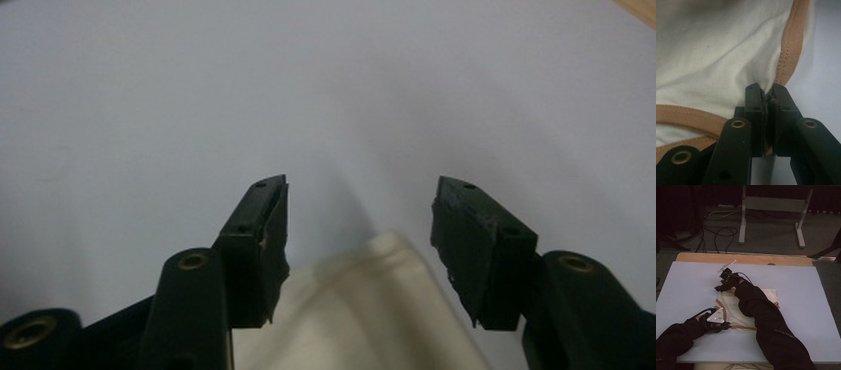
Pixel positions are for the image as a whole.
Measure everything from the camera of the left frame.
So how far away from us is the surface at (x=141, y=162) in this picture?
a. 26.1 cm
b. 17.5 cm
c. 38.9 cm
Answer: b.
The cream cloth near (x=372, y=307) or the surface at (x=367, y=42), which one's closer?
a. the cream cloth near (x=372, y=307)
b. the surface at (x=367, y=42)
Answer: a.
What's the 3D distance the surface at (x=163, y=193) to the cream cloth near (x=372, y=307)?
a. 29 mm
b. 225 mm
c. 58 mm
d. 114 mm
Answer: d.
